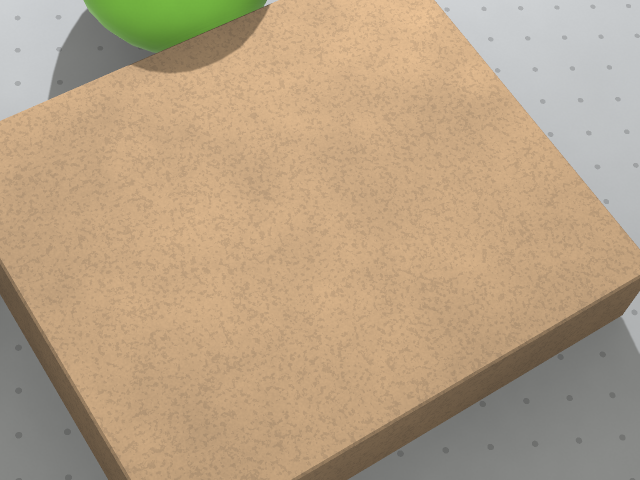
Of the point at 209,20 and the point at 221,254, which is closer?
the point at 221,254

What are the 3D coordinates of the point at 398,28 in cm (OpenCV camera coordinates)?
(2.8, -7.5, 46.0)

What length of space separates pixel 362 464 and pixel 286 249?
72mm

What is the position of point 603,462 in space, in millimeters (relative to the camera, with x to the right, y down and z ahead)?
(94, 74, 428)

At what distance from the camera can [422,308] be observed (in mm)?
407

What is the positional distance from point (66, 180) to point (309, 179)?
79 mm

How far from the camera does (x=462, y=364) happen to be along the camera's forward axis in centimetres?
39.9

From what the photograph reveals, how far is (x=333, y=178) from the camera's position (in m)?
0.427

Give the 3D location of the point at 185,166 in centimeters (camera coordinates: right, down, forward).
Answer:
(-4.4, -2.4, 42.3)

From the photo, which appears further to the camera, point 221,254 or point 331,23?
point 331,23

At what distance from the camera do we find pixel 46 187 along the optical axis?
1.355ft

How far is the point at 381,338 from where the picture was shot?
15.75 inches

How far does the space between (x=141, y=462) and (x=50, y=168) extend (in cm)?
10.4

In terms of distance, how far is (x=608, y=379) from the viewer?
44.3 centimetres

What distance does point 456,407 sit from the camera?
1.380ft

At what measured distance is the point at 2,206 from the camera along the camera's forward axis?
0.408 m

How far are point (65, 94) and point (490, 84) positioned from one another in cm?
14.7

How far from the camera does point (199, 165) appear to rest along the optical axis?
0.423 m
